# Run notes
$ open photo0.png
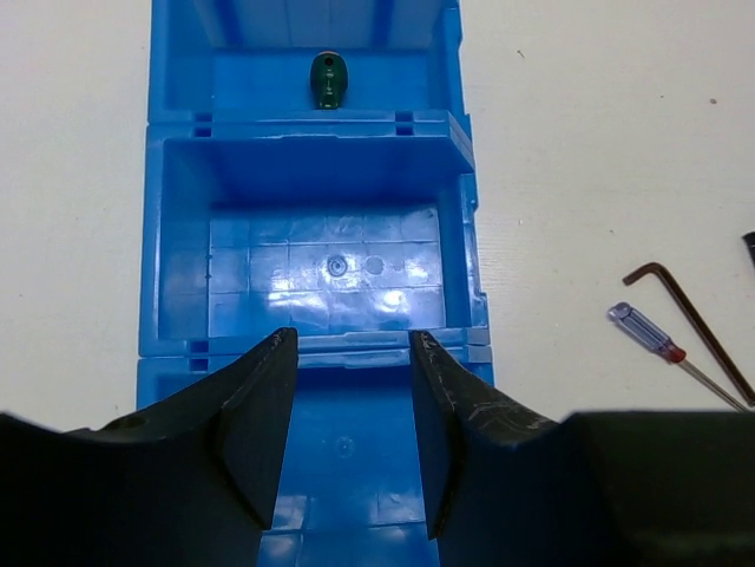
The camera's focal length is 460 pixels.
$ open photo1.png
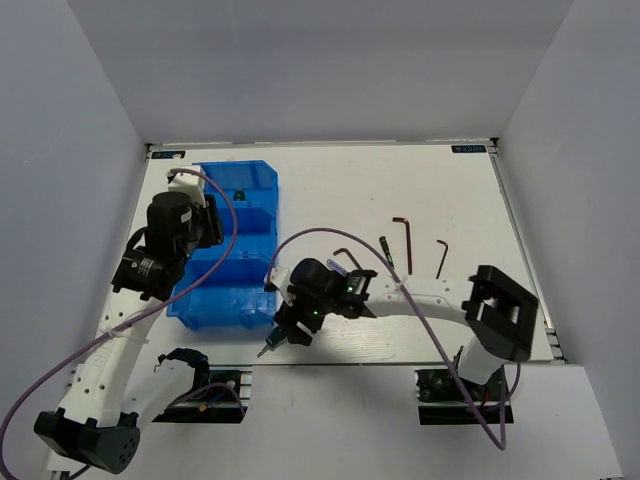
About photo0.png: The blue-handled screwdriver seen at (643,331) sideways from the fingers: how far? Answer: 25.0 centimetres right
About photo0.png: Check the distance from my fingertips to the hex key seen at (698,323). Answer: 41.4 centimetres
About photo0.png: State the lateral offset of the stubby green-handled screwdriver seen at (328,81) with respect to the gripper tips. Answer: 3.2 centimetres left
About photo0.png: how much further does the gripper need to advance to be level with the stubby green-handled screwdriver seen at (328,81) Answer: 31.4 centimetres
